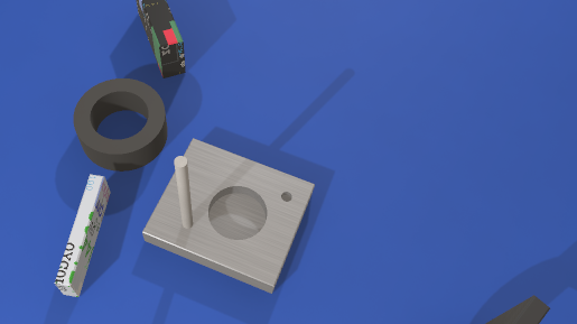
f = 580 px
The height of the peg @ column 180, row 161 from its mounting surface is 65 millimetres.
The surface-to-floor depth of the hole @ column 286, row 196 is 4 millimetres.
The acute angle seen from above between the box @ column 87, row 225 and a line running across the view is 83°.
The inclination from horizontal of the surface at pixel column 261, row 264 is 0°.
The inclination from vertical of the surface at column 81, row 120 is 90°.
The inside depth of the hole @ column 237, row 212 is 9 millimetres.
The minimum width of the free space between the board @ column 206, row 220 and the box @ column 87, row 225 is 25 millimetres.
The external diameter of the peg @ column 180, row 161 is 5 millimetres.
